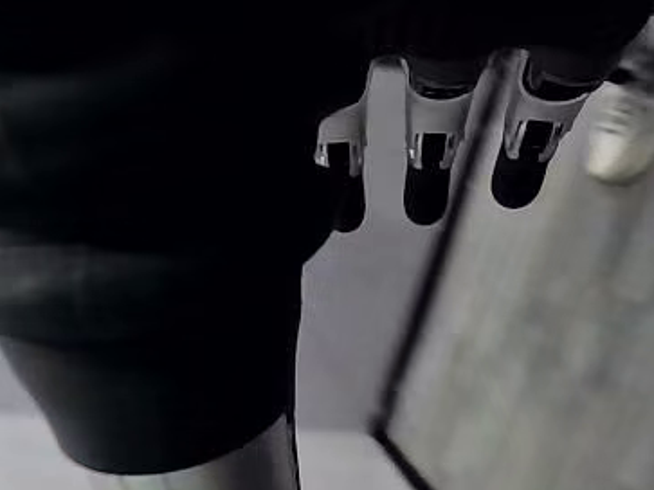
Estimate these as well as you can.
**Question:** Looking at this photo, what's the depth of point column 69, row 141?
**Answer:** 0.047 metres from the camera.

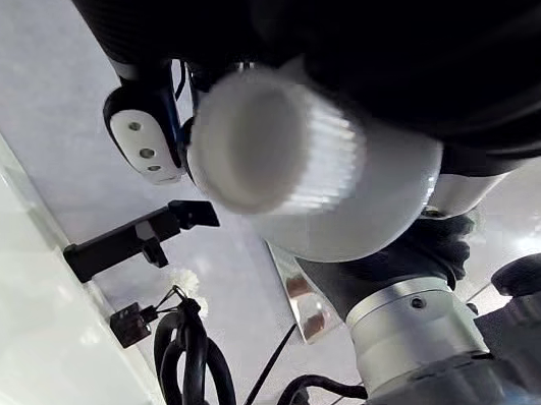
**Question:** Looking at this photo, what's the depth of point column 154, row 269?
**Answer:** 0.502 metres from the camera.

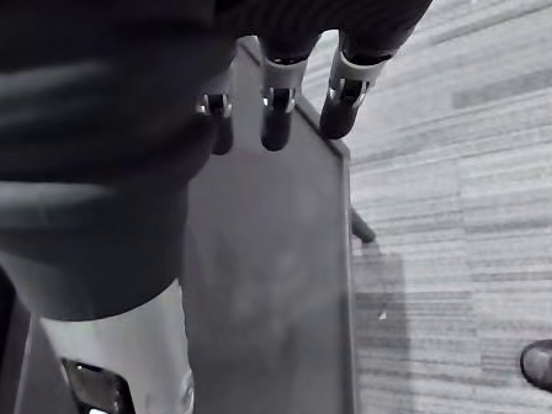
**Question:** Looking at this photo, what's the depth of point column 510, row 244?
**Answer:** 0.597 metres from the camera.

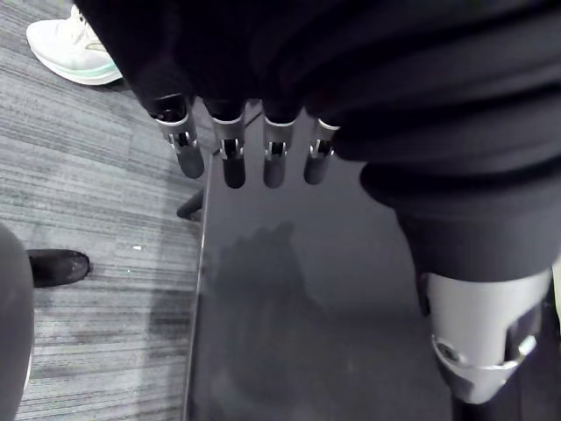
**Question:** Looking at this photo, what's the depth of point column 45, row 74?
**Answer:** 0.522 metres from the camera.

